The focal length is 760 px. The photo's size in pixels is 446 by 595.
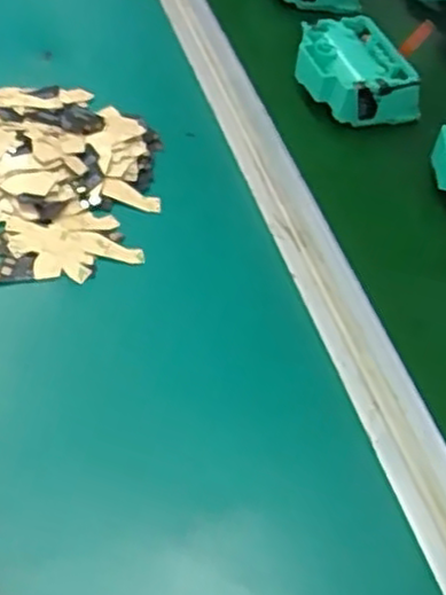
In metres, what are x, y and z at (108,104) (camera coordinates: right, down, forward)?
(-0.074, -0.124, 0.484)

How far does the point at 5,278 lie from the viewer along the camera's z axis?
0.388 meters

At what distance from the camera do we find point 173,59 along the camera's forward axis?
53.1 centimetres

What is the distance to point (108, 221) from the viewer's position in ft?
1.391

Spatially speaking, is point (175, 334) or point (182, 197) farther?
point (182, 197)

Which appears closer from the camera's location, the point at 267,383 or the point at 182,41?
the point at 267,383

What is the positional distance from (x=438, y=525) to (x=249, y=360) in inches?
4.59

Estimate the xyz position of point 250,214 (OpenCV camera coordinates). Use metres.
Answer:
(0.016, -0.049, 0.444)

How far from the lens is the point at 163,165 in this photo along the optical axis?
46.2 centimetres

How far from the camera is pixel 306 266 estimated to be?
429 millimetres

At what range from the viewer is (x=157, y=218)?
0.436 metres

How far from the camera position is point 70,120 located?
0.462 metres

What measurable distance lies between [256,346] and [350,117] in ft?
0.652

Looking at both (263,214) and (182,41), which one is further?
(182,41)

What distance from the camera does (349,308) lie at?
415 mm

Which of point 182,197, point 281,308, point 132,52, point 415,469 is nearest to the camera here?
point 415,469

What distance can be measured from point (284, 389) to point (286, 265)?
77 millimetres

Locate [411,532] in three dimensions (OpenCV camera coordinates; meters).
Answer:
(0.084, 0.105, 0.345)

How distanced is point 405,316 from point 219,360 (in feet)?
0.417

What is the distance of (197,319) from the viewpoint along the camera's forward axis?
15.65 inches

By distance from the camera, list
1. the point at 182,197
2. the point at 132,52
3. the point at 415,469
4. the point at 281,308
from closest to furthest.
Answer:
the point at 415,469
the point at 281,308
the point at 182,197
the point at 132,52

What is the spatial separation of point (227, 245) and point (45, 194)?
0.346ft

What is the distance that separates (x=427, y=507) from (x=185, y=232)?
193 mm
